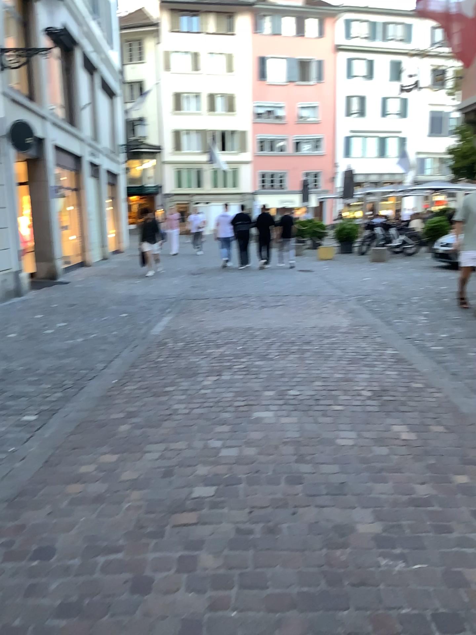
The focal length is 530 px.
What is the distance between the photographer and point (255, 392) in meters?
3.92

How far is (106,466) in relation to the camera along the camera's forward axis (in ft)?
9.30

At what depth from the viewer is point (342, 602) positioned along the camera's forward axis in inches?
68.3

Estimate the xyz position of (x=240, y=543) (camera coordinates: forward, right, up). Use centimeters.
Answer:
(208, 1, -92)

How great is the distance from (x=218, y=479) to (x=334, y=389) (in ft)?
5.10

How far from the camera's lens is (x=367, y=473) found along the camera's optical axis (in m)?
2.62

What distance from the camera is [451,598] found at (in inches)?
69.7

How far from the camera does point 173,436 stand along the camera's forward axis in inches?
125

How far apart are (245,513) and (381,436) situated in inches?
44.1

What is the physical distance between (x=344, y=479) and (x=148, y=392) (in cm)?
191

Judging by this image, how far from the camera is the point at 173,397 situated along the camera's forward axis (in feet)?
12.8

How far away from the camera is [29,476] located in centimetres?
279

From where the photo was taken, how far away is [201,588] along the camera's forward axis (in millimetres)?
1838

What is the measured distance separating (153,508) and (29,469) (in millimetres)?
915

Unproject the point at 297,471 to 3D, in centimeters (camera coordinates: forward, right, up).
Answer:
(267, 31, -81)

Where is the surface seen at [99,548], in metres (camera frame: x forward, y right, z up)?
(2.10, -0.55, -0.94)

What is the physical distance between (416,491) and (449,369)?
7.16ft
